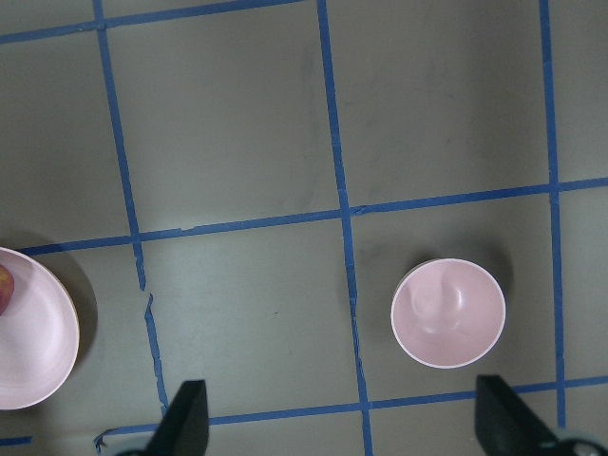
Prompt: Can I get the width of the bowl at (448, 309)?
Response: 118mm

